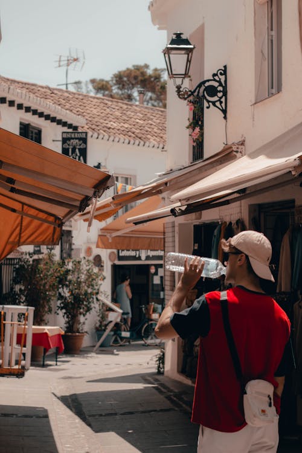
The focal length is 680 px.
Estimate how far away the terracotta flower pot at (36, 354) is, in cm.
1530.5
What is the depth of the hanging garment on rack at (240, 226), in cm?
888.3
